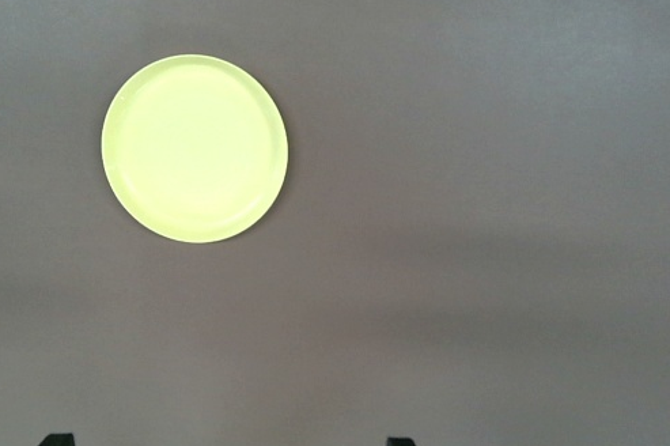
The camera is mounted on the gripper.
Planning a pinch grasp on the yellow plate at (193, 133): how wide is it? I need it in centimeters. 18.6
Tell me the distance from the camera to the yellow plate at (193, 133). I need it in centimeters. 53.0
